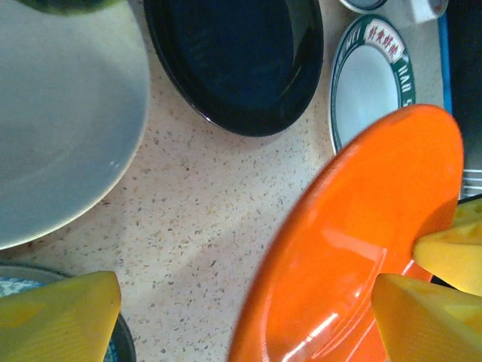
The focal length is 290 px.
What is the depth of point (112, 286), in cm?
8.9
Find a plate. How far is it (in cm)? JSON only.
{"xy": [74, 84], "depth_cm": 14.7}
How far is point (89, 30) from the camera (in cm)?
14.8
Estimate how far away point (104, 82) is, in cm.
15.6
